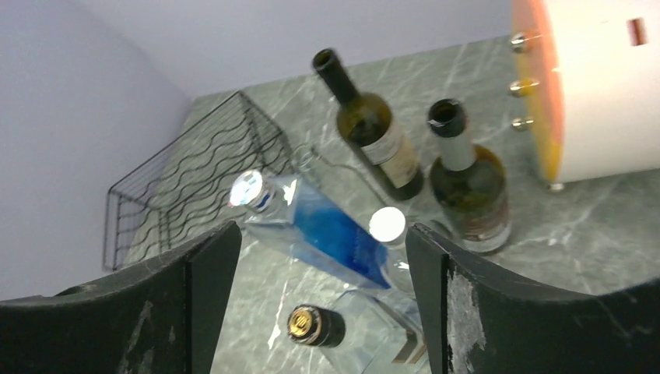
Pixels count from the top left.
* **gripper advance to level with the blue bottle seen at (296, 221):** 9.0 centimeters
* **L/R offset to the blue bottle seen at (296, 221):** left 3.0 centimeters
